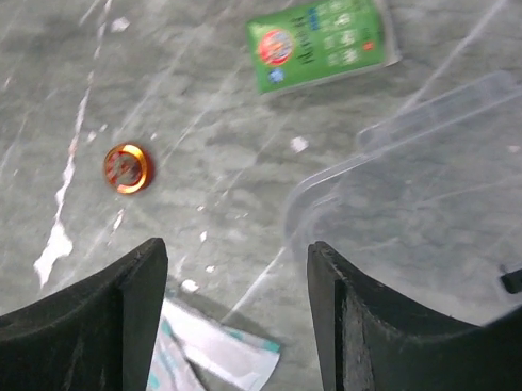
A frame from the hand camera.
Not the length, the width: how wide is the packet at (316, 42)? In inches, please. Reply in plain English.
A gripper closing on the packet at (316, 42) needs an opening of about 1.3 inches.
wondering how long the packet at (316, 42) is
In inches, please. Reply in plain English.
Along its longest axis, the packet at (316, 42) measures 2.4 inches.
